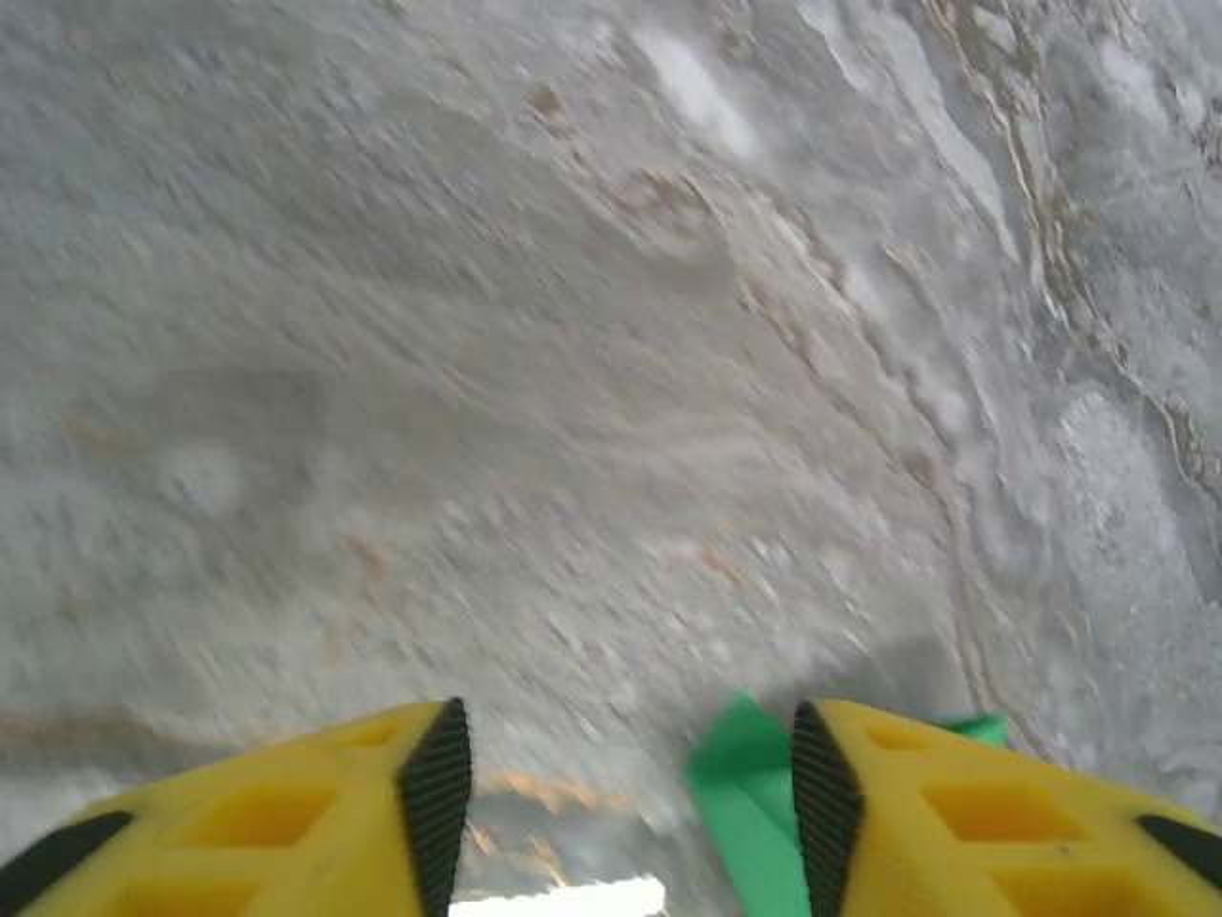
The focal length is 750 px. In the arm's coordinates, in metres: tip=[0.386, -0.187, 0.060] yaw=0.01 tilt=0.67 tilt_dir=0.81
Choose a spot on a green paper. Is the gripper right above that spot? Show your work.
Green paper: pixel (739, 784)
Going straight down, the gripper lands at: (507, 660)
Error right in the image ≈ 0.049 m
Error up in the image ≈ -0.030 m
Image right, in the arm's axes = (cos(yaw), sin(yaw)) = (cos(0.01), sin(0.01)) = (1.000, 0.010)
Image up, in the arm's axes = (-sin(yaw), cos(yaw)) = (-0.010, 1.000)
Move = error right * image right + error up * image up = 0.049 * (1.000, 0.010) + (-0.030) * (-0.010, 1.000) = (0.049, -0.030) m
New position = tip + move = (0.386, -0.187) + (0.049, -0.030) = (0.435, -0.217) m
Distance to move = sqrt(0.049^2 + (-0.030)^2) = 0.057 m
Lined up (within 0.02 m)? 0.057 >= 0.02, so no
